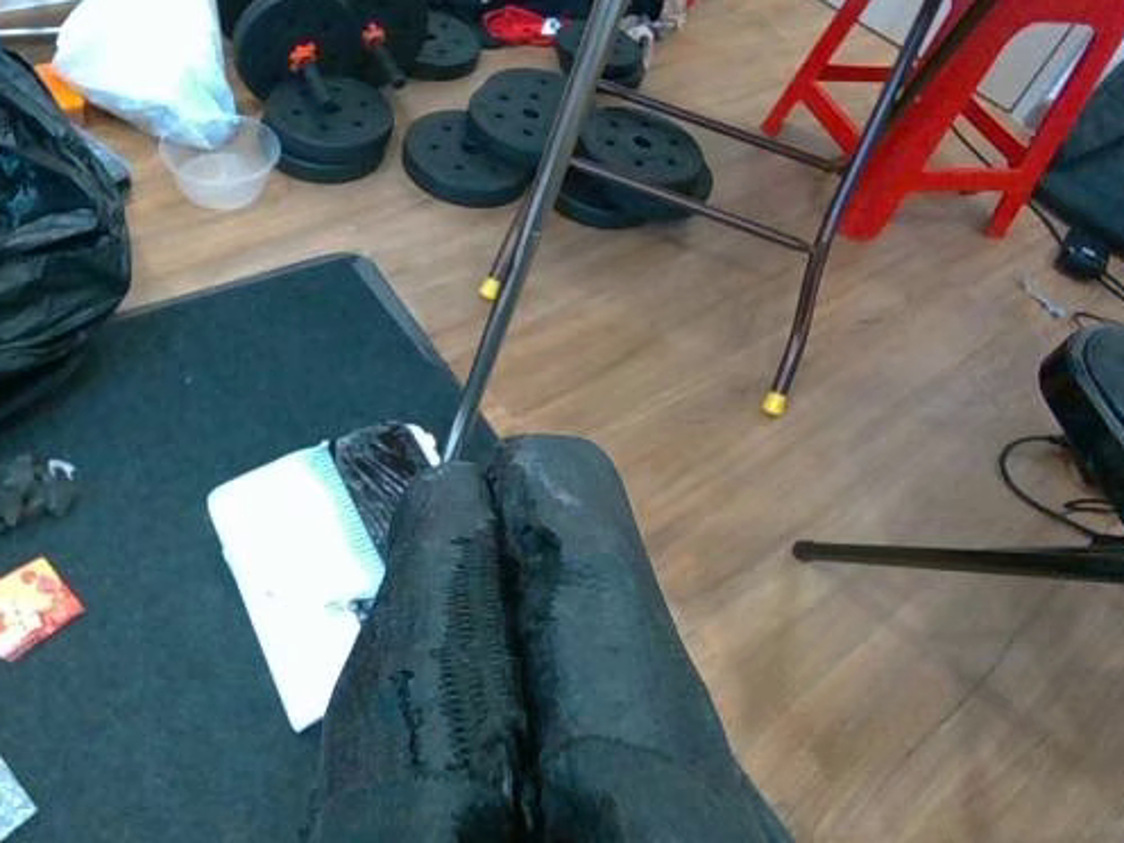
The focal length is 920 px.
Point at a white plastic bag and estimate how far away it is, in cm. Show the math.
Location: (139, 46)
Edge pixels: (60, 71), (221, 41)
Size in the image = √((221 - 60)² + (71 - 41)²) = 164 px
True size ≈ 24.0 cm
Depth = focal length × true size / size in the image = 920 × 24.0 / 164 = 134.6 cm
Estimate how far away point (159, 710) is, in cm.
84.7
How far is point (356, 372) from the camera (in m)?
1.16
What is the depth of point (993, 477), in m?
1.21
